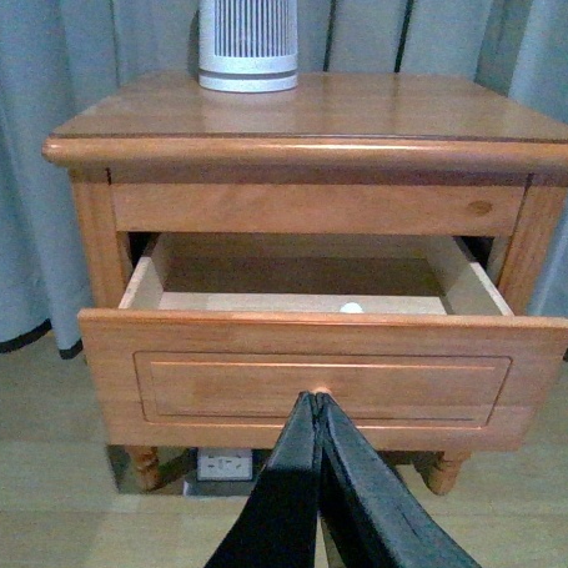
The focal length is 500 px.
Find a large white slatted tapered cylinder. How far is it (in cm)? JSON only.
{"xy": [247, 44], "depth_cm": 57.2}
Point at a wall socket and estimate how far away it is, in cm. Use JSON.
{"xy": [225, 465], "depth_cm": 69.6}
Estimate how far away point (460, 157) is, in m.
0.41
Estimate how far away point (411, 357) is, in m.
0.38
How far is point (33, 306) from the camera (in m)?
0.91
